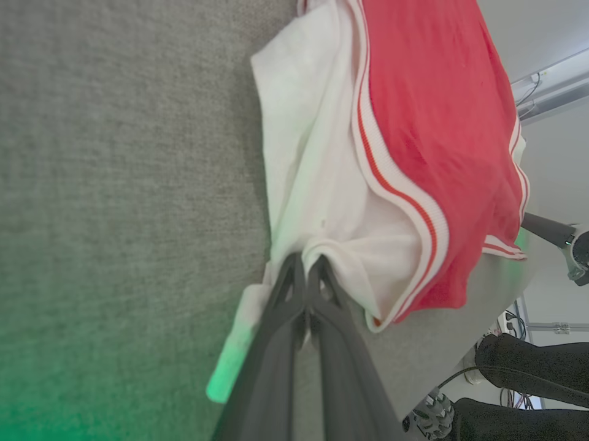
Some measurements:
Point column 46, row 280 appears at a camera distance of 7 centimetres.
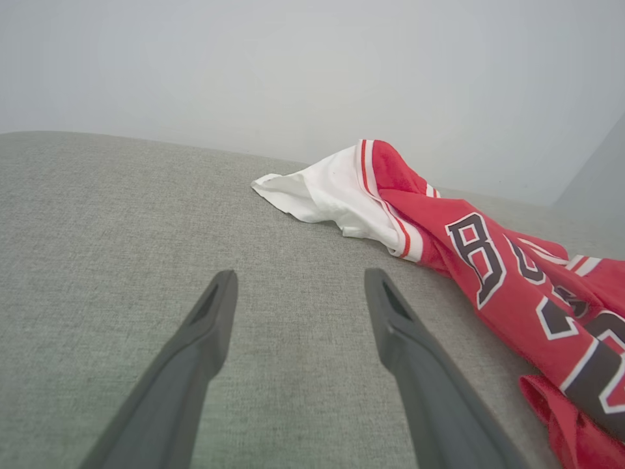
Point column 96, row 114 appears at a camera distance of 47 centimetres.
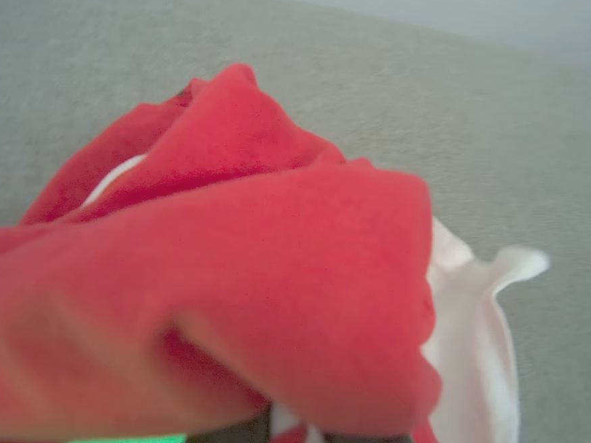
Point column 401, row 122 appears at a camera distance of 25 centimetres.
